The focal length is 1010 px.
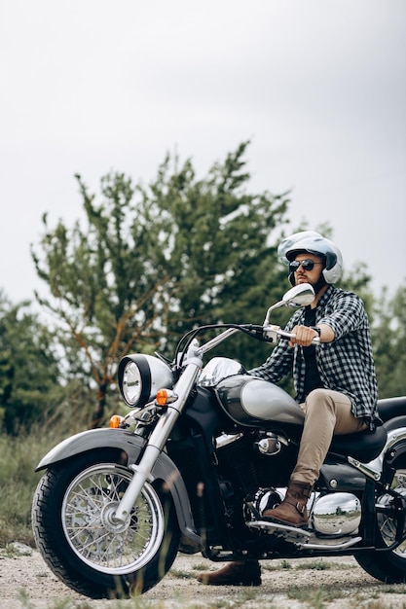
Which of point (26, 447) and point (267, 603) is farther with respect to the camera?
point (26, 447)

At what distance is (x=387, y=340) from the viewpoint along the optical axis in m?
37.8

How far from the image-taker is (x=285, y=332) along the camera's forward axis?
17.8 ft

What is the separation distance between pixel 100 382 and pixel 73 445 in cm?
1254

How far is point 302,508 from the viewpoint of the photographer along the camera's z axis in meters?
5.52

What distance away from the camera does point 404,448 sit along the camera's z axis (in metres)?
6.33

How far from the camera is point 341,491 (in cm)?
583

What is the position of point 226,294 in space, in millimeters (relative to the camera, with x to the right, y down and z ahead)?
(465, -203, 20047)

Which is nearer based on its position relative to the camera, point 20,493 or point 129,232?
point 20,493

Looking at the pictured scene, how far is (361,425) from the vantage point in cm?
591

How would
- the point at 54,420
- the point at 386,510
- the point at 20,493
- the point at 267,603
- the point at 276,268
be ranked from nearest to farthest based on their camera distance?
1. the point at 267,603
2. the point at 386,510
3. the point at 20,493
4. the point at 54,420
5. the point at 276,268

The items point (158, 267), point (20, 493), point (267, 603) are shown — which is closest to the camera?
point (267, 603)

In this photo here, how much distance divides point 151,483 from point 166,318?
1326 cm

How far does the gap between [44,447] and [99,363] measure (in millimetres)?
6959

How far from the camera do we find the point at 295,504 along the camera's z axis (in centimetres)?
546

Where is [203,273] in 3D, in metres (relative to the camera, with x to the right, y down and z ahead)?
(0.00, -0.59, 19.36)

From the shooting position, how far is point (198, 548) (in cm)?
528

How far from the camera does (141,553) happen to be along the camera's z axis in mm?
5230

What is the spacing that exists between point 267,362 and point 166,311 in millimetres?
12012

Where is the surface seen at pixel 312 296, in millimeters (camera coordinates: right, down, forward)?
(562, -43, 5195)

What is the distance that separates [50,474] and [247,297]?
14.6 metres

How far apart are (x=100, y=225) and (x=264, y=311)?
3578mm

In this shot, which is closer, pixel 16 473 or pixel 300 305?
pixel 300 305
